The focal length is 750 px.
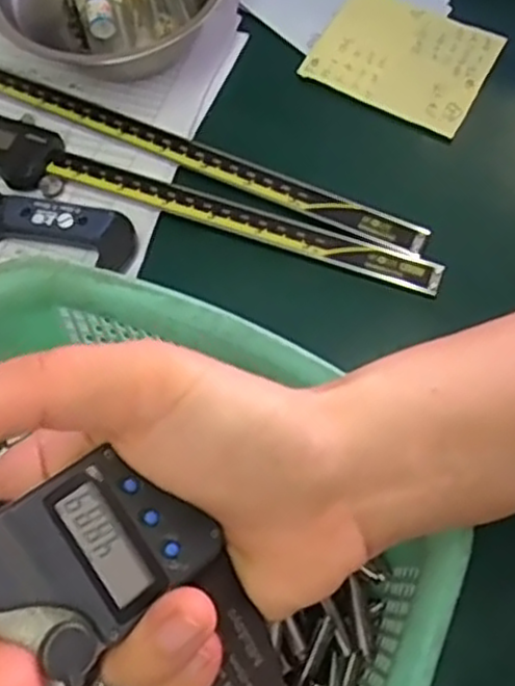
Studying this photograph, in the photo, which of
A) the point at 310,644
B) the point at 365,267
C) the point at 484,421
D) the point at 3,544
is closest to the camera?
the point at 3,544

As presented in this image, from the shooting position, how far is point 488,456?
217 millimetres

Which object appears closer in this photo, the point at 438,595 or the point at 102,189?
the point at 438,595

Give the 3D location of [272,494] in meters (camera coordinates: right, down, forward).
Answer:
(0.004, 0.037, 0.191)

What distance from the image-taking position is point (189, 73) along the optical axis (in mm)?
417

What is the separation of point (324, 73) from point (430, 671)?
0.990ft

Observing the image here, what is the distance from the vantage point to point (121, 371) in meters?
0.183

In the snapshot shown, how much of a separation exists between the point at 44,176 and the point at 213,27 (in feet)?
0.436

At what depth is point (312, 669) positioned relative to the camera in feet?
0.898

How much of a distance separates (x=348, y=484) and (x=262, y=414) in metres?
0.031

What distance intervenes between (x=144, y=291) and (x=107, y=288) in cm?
1.5

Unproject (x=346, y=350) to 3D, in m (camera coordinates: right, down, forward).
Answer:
(0.065, 0.005, 0.536)

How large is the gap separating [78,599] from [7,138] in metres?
0.281

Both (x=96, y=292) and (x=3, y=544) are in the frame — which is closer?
(x=3, y=544)

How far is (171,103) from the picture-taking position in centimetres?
40.9

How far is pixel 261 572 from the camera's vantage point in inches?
8.04

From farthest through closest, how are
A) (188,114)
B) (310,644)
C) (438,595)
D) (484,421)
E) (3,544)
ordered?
1. (188,114)
2. (310,644)
3. (438,595)
4. (484,421)
5. (3,544)

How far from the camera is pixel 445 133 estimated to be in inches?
15.18

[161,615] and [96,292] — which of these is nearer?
[161,615]

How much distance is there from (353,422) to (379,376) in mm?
19

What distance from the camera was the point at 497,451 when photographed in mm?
218

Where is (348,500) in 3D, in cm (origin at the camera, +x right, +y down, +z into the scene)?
(2.4, 4.1, 20.0)

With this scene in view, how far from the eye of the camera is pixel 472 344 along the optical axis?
0.752ft
